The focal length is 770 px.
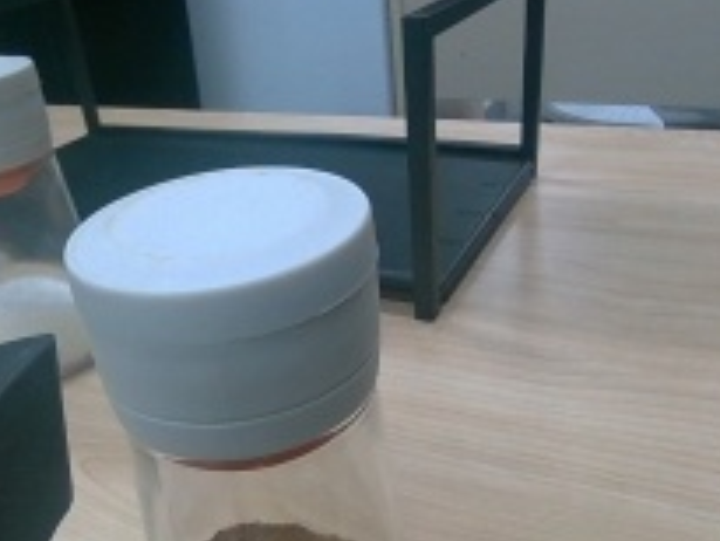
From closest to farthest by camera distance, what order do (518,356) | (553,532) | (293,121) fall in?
(553,532) → (518,356) → (293,121)

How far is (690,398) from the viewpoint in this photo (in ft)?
1.03

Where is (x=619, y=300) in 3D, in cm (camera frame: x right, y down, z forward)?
(13.1, 1.6, 39.0)

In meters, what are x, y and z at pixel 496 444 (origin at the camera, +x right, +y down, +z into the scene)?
(0.053, 0.068, 0.295)

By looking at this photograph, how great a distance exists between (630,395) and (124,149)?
48.6 centimetres

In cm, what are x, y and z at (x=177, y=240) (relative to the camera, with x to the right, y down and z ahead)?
(-3.2, -0.5, 13.3)

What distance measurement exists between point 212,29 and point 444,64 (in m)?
0.63

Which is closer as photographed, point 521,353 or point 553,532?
point 553,532

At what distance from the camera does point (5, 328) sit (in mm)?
333

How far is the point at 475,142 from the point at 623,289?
0.676 feet

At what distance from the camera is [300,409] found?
0.428 feet

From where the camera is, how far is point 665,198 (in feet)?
1.65

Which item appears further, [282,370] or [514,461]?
[514,461]

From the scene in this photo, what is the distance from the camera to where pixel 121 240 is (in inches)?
5.32

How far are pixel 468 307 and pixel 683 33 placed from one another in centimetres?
141.5

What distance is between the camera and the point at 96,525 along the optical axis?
26.0 cm

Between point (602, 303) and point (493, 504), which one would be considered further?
point (602, 303)

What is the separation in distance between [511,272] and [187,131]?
36.2 cm

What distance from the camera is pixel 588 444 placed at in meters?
0.29

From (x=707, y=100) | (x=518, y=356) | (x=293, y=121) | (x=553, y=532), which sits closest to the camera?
(x=553, y=532)

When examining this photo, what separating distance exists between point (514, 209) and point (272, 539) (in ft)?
1.27

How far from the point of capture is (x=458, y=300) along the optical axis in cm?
39.8

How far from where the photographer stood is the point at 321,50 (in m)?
1.94
